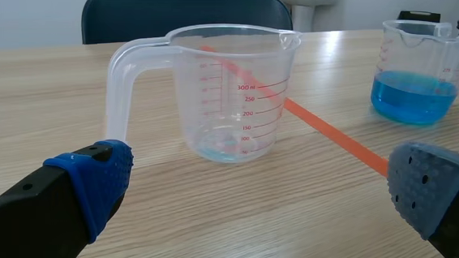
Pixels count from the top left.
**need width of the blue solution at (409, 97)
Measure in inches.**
Edge to edge, the blue solution at (409, 97) spans 2.0 in.

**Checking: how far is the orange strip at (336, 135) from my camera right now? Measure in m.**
The depth of the orange strip at (336, 135) is 0.294 m.

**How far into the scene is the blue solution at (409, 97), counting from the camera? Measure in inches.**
In this image, the depth of the blue solution at (409, 97) is roughly 12.1 in.

